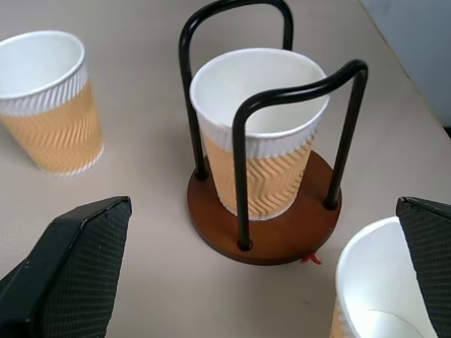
Is the cup closer to the right or left edge of the photo? -> left
Would the test x < width / 2 evaluate to true for the cup? -> yes
